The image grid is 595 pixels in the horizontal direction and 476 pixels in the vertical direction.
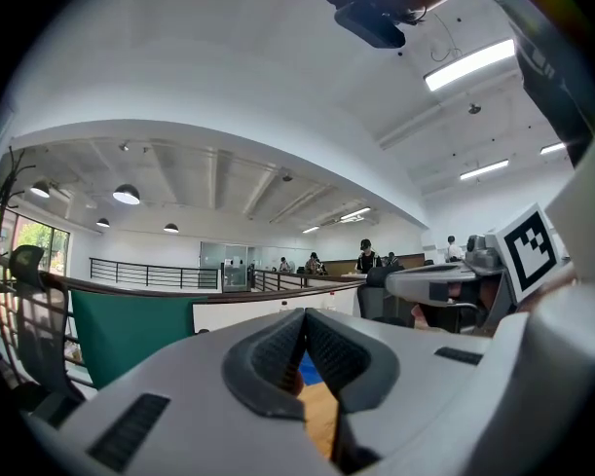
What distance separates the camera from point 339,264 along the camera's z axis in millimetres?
5079

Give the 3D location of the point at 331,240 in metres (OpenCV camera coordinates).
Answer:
(1.278, 0.110, 5.414)

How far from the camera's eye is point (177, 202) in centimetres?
440.1

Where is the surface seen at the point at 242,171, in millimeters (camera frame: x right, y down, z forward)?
(-1409, -1708, 3482)

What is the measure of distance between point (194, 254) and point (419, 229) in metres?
7.662

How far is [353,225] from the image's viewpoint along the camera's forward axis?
5194 mm

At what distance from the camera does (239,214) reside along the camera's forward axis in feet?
18.448

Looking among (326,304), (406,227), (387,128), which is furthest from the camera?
(406,227)

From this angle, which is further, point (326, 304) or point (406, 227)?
point (406, 227)

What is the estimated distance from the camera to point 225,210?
5393 mm

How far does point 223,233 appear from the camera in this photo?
206.28 inches

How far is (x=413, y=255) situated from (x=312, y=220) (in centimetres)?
374.7

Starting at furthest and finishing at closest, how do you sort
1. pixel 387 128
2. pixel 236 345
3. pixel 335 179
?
pixel 387 128 → pixel 335 179 → pixel 236 345

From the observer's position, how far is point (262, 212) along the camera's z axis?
5.553 m

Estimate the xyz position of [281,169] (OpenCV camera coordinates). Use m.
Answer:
(-0.346, -1.501, 3.048)

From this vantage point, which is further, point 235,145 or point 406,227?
point 406,227

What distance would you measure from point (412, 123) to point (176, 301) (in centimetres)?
365.7

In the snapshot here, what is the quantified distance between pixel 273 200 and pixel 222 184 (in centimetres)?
165.6

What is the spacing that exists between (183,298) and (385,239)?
5.236m

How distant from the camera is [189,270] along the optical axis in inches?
182.83

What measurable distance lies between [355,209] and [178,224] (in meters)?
6.216

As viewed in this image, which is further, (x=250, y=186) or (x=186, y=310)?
(x=250, y=186)

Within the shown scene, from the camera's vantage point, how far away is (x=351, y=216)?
464.3 centimetres
